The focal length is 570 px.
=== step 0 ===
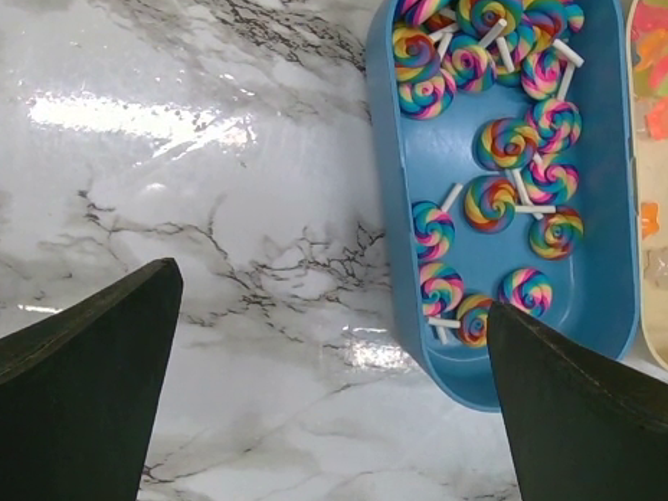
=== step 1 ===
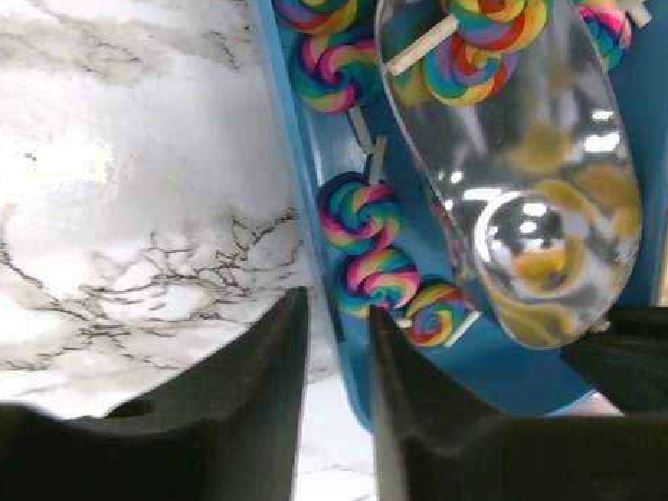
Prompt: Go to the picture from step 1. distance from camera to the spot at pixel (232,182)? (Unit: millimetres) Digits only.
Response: 171

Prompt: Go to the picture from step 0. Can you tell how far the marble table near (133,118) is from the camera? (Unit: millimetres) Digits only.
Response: 236

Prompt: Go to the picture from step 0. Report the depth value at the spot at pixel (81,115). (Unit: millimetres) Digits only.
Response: 232

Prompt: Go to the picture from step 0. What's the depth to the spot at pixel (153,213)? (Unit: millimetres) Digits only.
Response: 242

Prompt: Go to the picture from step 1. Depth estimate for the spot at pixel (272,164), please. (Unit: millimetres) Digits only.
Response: 171

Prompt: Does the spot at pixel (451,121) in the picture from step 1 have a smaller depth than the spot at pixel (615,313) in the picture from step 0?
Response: Yes.

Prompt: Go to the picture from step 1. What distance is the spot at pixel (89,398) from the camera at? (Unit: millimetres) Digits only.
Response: 195

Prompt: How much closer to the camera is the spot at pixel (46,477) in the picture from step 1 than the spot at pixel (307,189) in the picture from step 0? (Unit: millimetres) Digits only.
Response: 214

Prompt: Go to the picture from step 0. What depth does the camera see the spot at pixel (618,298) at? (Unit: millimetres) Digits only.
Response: 251

